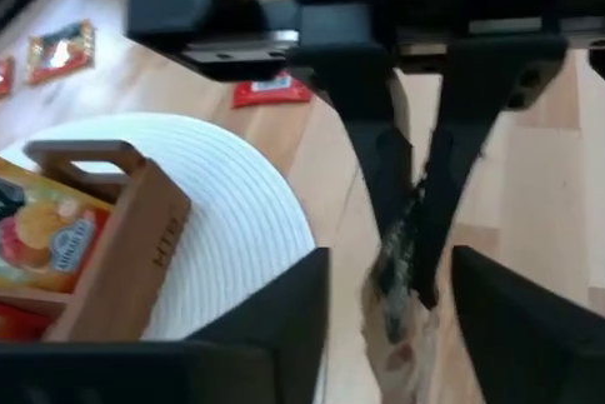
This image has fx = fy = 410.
**Question:** If the gripper were to line up with the orange-yellow sachet near (x=40, y=238), would it shift left or right? Reply in plain English.
**Answer:** With the gripper as reference, the orange-yellow sachet near (x=40, y=238) sits to the left.

**Question:** how far do I still have to push forward to be even with the orange-yellow sachet near (x=40, y=238)
Report lengths in metres. Reply in plain English.
**Answer:** The remaining forward travel before the fingers are even with the orange-yellow sachet near (x=40, y=238) is 0.102 m.

